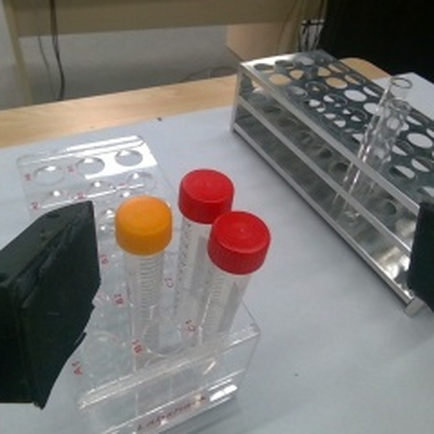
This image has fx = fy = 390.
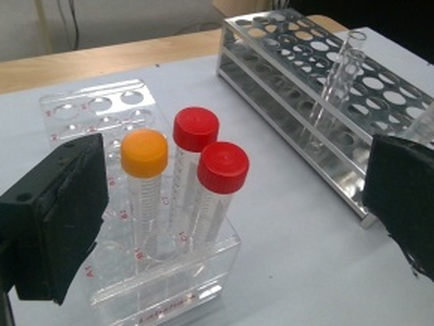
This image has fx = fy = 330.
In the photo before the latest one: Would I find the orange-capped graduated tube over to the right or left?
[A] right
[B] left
B

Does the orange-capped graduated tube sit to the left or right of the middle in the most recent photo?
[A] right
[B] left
B

